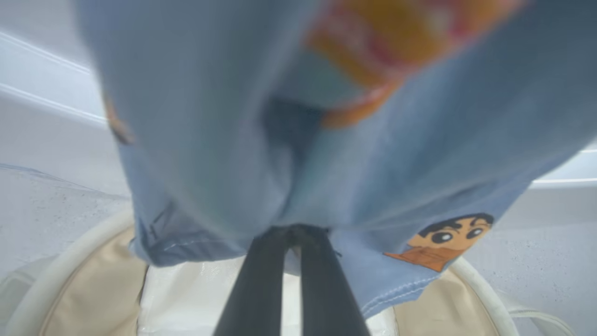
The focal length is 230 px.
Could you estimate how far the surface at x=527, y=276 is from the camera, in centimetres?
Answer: Its depth is about 41.3cm.
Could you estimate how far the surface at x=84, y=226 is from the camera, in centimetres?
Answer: Its depth is about 27.4cm.
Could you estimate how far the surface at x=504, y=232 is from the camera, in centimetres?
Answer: Its depth is about 43.6cm.
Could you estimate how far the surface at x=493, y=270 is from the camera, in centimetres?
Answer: Its depth is about 40.5cm.
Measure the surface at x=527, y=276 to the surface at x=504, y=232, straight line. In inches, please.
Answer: That's roughly 3.5in.
